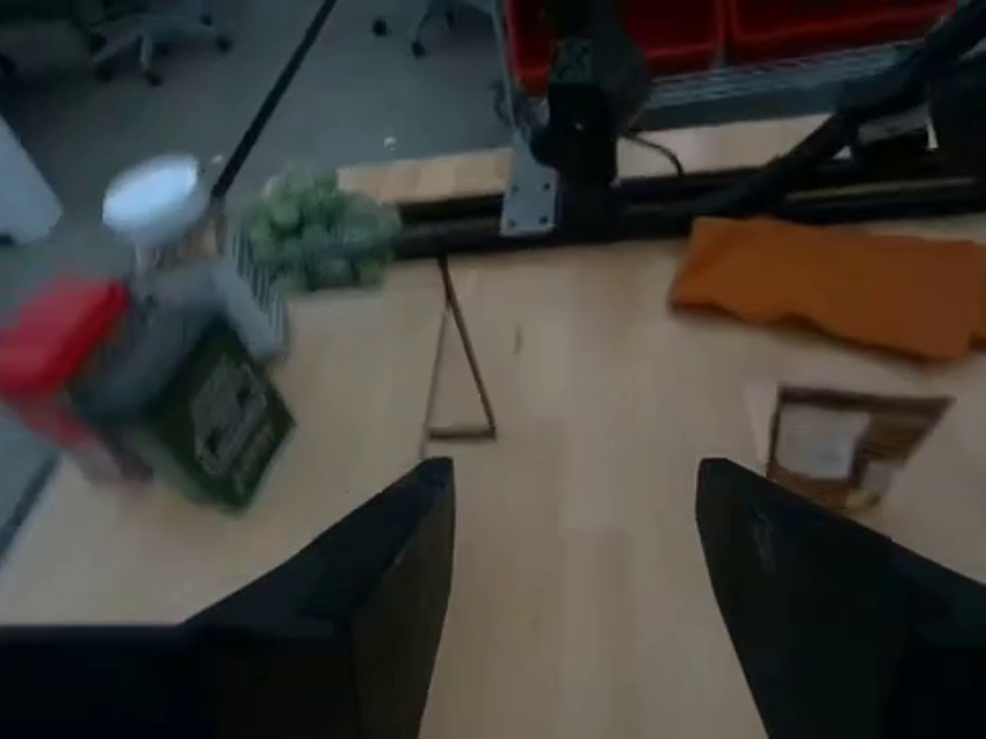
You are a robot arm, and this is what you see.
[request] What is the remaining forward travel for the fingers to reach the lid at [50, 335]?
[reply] 17.1 cm.
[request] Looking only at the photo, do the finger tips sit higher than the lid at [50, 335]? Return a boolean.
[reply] False.
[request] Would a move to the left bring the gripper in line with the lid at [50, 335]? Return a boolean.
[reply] True
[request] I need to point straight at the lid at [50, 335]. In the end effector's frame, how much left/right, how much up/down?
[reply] 20.9 cm to the left, 2.4 cm down.
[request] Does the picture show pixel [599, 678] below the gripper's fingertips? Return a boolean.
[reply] True.
